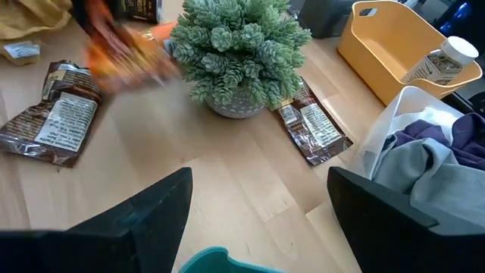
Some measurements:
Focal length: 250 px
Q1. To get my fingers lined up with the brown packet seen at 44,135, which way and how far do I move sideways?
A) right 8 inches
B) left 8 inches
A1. B)

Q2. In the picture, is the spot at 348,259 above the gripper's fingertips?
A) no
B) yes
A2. A)

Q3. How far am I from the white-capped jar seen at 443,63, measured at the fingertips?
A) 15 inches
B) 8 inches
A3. A)

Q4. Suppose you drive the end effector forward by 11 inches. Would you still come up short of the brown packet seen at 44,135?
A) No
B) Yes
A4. A)

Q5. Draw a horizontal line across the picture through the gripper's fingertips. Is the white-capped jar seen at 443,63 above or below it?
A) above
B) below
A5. A)

